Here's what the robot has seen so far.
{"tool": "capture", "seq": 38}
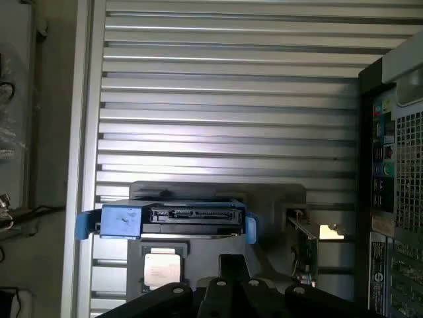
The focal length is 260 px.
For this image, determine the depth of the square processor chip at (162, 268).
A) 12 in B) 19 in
A
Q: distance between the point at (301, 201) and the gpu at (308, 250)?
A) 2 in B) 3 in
B
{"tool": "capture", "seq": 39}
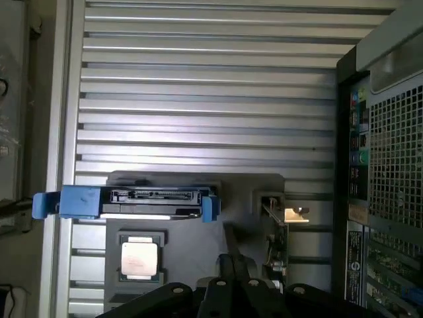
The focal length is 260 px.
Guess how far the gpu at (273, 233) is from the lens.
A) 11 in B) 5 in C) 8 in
A
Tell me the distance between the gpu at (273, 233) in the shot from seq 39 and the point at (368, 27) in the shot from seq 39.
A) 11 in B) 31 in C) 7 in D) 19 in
A
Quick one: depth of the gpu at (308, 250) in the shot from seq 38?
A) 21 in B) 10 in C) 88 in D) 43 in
B
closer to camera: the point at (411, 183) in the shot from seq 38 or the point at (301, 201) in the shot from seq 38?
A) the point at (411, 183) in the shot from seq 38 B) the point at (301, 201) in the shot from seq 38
A
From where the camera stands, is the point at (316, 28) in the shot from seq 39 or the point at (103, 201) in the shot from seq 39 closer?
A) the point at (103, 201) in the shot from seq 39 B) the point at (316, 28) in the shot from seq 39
A
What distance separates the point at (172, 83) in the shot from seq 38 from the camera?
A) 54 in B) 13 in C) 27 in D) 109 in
B
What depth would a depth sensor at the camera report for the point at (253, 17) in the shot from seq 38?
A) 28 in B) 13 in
B
